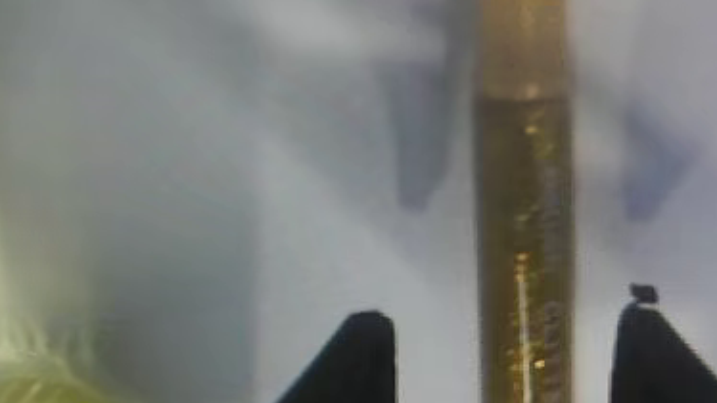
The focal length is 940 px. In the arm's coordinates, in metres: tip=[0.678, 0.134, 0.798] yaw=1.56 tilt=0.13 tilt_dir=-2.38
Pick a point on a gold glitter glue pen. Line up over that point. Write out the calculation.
Gold glitter glue pen: at (524, 119)
Spot straight below the gripper: (510, 322)
Offset right in the picture ≈ 0.001 m
Offset up in the picture ≈ 0.029 m
Picture right, in the arm's axes = (cos(yaw), sin(yaw)) = (cos(1.56), sin(1.56)) = (0.011, 1.000)
Picture up, in the arm's axes = (-sin(yaw), cos(yaw)) = (-1.000, 0.011)
Move = offset right * picture right + offset up * picture up = 0.001 * (0.011, 1.000) + 0.029 * (-1.000, 0.011) = (-0.029, 0.001) m
Target = tip + move = (0.678, 0.134) + (-0.029, 0.001) = (0.649, 0.135) m
Distance to move = sqrt((-0.029)^2 + 0.001^2) = 0.029 m
Lined up before moving (within 0.02 m)? 0.029 >= 0.02, so no
